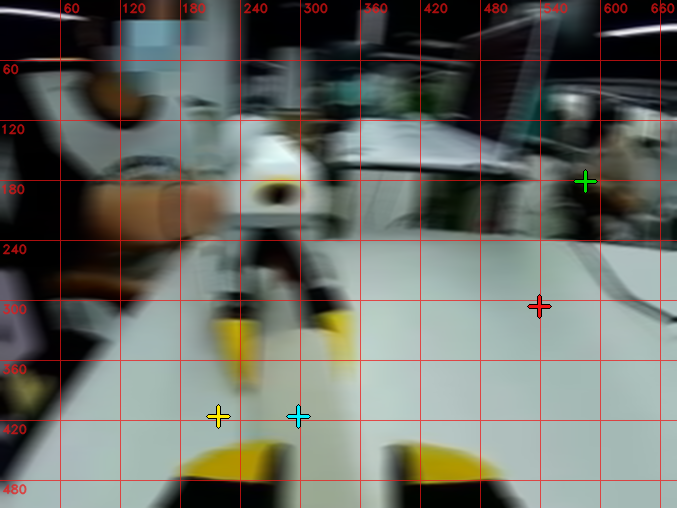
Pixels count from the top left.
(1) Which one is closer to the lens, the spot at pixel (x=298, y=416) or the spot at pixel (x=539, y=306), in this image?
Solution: the spot at pixel (x=298, y=416)
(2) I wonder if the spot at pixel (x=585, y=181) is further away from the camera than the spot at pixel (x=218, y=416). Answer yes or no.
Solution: yes
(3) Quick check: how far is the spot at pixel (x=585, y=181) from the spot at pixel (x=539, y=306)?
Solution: 193.1 cm
